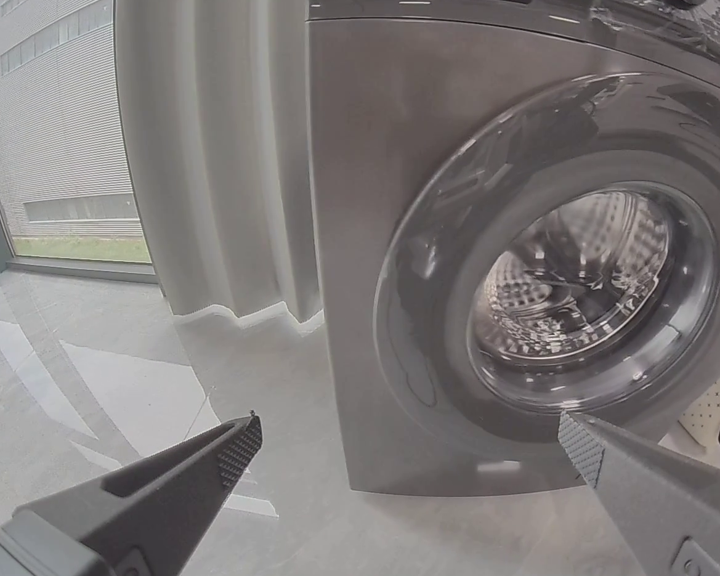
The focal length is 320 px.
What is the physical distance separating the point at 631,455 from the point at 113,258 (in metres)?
1.751

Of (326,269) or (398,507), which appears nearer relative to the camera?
(326,269)

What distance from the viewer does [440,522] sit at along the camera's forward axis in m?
0.520

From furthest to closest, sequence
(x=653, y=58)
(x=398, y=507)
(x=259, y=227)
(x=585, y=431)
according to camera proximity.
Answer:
(x=259, y=227), (x=398, y=507), (x=653, y=58), (x=585, y=431)

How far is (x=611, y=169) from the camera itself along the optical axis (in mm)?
211

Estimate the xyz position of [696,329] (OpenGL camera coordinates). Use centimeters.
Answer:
(42.4, -6.6, -27.6)

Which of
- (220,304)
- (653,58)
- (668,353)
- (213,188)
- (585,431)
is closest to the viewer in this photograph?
(585,431)

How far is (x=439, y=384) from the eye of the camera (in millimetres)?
334

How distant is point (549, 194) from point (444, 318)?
14.2 cm

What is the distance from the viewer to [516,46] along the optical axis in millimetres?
176

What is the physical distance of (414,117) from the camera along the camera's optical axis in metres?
0.222

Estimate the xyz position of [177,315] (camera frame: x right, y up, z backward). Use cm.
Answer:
(-64.7, -10.5, -107.7)

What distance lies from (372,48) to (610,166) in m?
0.219

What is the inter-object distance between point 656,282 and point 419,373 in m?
0.345

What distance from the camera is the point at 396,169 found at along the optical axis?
24.7 cm

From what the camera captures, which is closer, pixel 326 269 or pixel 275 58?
pixel 326 269

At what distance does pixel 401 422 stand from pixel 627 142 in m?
0.416

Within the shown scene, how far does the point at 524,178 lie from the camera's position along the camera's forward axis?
213 mm

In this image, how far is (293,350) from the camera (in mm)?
937

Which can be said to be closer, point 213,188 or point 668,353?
point 668,353

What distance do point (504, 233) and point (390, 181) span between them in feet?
0.343

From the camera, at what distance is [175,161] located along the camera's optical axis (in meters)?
0.822

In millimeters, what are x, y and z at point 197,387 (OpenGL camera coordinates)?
(-438, -268, -818)
